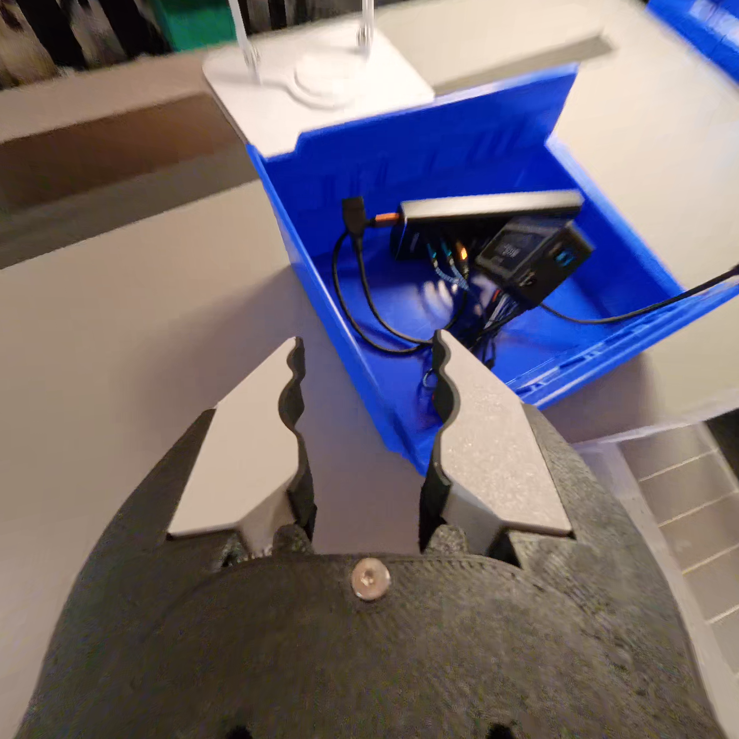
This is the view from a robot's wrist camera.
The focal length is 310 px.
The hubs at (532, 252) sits 19.4 centimetres from the camera.
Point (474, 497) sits 6.7 centimetres from the camera.
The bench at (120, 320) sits 24.6 centimetres from the camera.
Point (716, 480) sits 26.8 centimetres from the camera.
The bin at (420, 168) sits 25.8 centimetres from the camera.
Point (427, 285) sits 29.2 centimetres from the camera.
